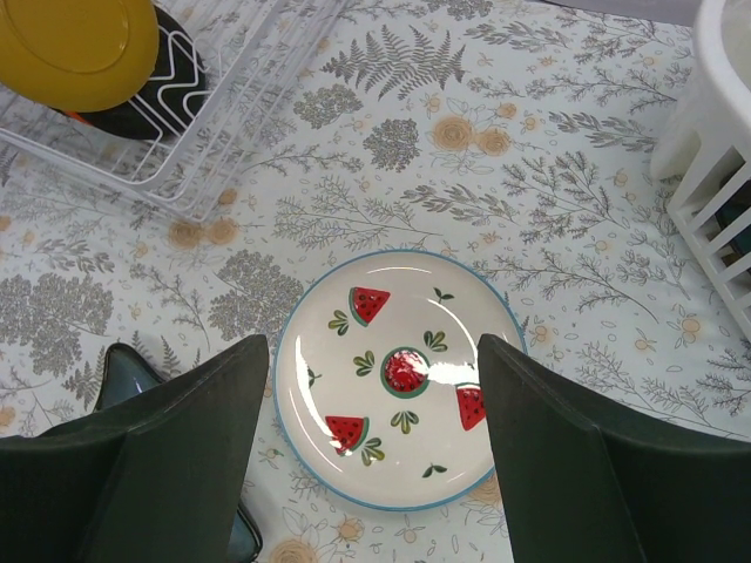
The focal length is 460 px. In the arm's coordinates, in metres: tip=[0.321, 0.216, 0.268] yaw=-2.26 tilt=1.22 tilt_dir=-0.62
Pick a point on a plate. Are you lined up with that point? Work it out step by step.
Plate: pixel (379, 393)
Going straight down, the gripper lands at: (426, 407)
Offset right in the image ≈ -0.039 m
Offset up in the image ≈ 0.011 m
Image right, in the arm's axes = (cos(yaw), sin(yaw)) = (cos(-2.26), sin(-2.26)) = (-0.636, -0.772)
Image up, in the arm's axes = (-sin(yaw), cos(yaw)) = (0.772, -0.636)
Move = offset right · image right + offset up · image up = -0.039 · (-0.636, -0.772) + 0.011 · (0.772, -0.636) = (0.033, 0.023) m
Goal = tip + move = (0.321, 0.216) + (0.033, 0.023) = (0.354, 0.239) m
Distance to move = √(0.033² + 0.023²) = 0.040 m
Lined up (within 0.02 m)? 0.040 ≥ 0.02, so no
